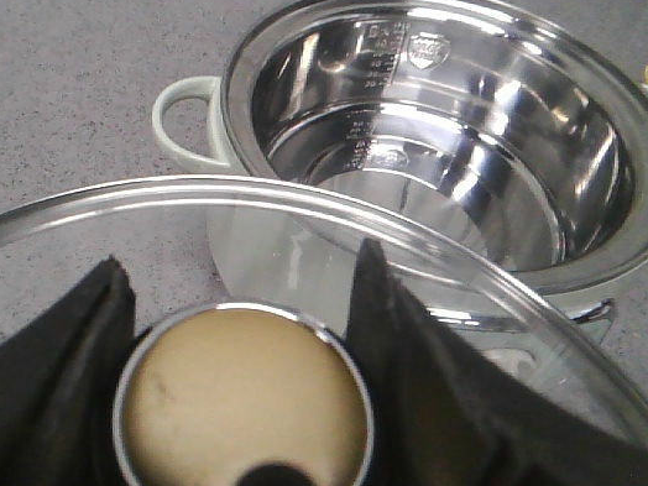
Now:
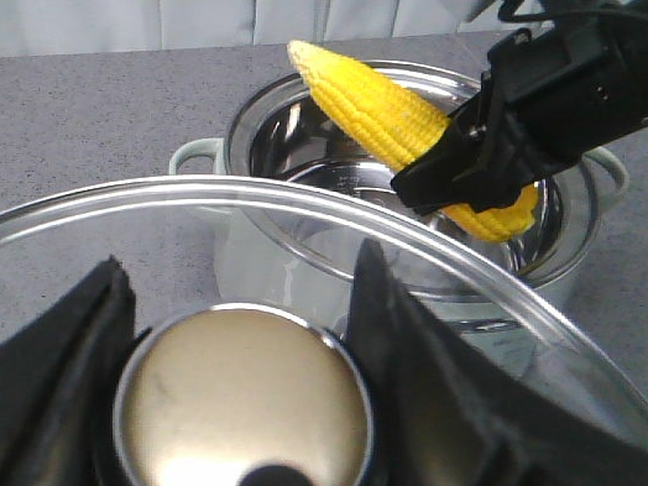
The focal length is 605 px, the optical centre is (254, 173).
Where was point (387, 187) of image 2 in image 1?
[409, 136]
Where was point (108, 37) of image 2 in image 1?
out of view
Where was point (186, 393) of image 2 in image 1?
moved
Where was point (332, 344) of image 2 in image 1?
moved
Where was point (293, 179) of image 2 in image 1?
[302, 126]
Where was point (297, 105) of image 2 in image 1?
[309, 38]
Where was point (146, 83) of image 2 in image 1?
[132, 6]
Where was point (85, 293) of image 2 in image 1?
on the gripper
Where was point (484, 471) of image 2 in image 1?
on the gripper
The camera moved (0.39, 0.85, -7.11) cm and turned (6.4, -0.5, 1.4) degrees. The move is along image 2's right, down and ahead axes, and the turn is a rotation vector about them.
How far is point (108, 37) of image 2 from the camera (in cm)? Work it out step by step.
In image 1: out of view, so can't triangulate
Estimated depth: about 73.4 cm
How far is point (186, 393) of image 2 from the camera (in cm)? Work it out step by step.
In image 1: it moved, so can't triangulate
Estimated depth: about 9.4 cm
